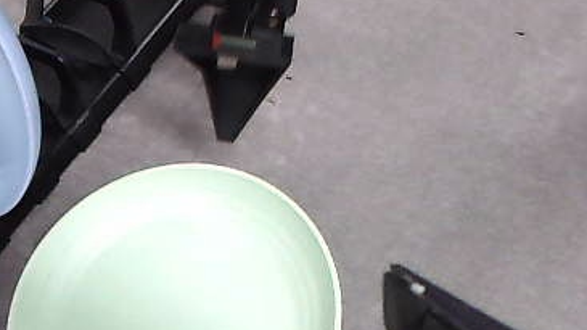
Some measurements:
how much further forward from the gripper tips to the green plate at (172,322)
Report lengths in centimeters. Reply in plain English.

The axial distance from the jaws to the green plate is 26.8cm.

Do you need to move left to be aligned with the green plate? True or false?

true

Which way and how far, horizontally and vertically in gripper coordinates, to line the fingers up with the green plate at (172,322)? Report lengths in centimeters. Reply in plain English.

In gripper coordinates, pointing the fingers straight at the green plate at (172,322) calls for a shift of 1.1cm left and 18.7cm down.

